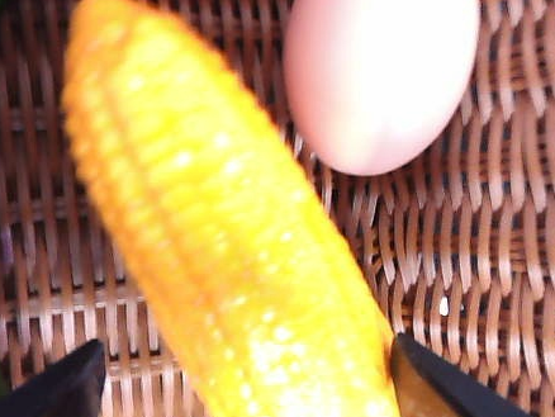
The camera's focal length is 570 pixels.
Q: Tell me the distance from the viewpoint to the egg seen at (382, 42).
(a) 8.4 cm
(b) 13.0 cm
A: b
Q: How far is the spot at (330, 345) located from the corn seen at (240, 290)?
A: 2.0 cm
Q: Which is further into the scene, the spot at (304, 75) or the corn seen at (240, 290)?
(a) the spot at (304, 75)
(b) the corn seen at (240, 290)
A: a
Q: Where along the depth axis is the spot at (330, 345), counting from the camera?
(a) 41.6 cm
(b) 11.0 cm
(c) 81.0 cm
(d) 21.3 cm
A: b
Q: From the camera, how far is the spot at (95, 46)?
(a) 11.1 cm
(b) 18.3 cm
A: a
